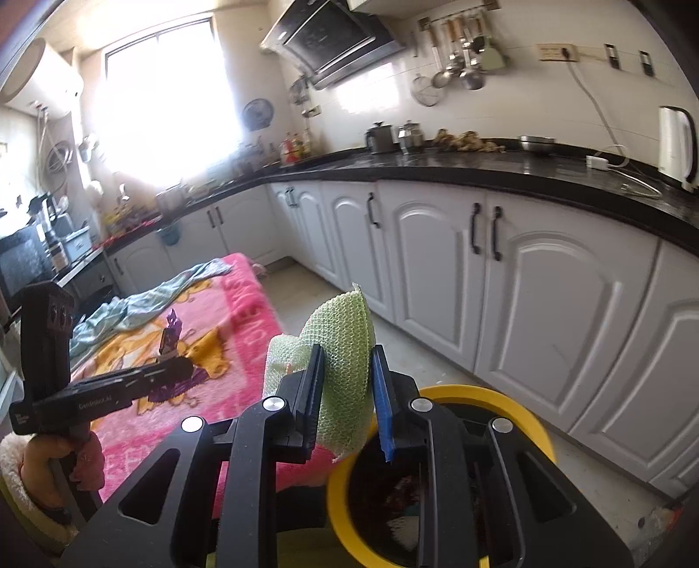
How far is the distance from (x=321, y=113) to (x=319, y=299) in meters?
1.441

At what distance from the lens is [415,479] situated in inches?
15.92

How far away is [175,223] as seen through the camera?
58.01 inches

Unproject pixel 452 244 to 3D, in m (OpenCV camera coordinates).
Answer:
(0.274, -0.112, 0.658)

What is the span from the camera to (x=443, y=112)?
3.253 ft

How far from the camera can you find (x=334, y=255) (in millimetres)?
1327

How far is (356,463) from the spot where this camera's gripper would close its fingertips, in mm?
245

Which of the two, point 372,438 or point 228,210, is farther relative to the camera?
point 228,210

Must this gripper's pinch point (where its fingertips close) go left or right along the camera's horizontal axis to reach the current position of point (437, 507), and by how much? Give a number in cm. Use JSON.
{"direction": "right", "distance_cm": 1.8}

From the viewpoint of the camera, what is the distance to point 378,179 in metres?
0.783

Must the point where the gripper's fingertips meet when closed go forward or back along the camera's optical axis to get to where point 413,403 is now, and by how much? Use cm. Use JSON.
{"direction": "back", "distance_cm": 5.2}

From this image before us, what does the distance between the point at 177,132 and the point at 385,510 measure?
261.4 cm

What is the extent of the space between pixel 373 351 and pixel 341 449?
49mm

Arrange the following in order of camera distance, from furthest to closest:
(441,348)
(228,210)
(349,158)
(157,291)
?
(228,210) > (349,158) > (441,348) > (157,291)

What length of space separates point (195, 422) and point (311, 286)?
5.503 ft

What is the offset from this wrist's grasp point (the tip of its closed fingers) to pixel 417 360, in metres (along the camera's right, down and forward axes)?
(0.284, 0.259, 0.910)

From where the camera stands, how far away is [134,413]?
31.0 cm

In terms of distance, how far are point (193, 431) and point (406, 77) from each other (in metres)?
1.507

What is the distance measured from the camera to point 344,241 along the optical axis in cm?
117.8

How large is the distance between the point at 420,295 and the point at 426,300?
2.9 cm

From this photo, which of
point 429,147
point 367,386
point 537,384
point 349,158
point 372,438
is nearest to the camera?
point 367,386

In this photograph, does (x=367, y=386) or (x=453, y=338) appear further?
(x=453, y=338)

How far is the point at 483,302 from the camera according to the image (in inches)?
25.41

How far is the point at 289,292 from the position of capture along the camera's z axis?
1.735 m

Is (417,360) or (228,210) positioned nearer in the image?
(417,360)

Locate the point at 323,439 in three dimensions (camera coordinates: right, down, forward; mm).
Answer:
(-11, 70, 109)

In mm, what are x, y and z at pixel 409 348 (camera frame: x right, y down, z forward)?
(266, 258, 1104)
